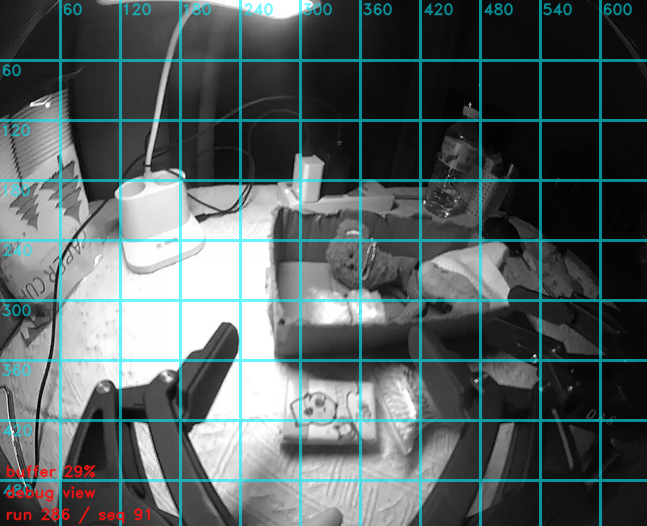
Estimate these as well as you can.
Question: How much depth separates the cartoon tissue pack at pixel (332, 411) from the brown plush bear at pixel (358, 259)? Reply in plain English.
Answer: Roughly 95 millimetres farther from the camera.

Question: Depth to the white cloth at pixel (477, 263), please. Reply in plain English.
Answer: 244 millimetres, roughly.

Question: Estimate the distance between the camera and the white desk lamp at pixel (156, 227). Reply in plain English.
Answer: It's roughly 243 millimetres from the lens.

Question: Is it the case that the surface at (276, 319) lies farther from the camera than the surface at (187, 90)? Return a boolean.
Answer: False

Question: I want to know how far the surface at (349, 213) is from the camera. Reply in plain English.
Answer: Maybe 247 millimetres.

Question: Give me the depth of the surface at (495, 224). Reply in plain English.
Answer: Its depth is about 385 millimetres.

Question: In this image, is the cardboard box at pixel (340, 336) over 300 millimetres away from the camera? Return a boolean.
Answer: False

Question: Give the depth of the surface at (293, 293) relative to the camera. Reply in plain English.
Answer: It's about 238 millimetres away.

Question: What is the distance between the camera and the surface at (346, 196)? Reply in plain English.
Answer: The surface at (346, 196) sits about 373 millimetres away.

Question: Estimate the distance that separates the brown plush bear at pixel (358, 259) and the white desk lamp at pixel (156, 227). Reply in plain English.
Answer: Approximately 233 millimetres.

